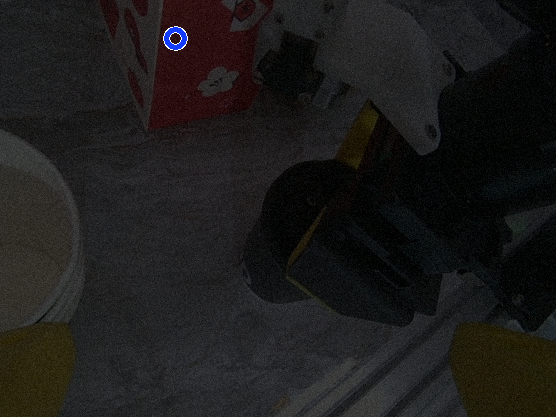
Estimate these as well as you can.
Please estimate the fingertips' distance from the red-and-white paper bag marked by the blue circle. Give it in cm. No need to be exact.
approximately 23 centimetres
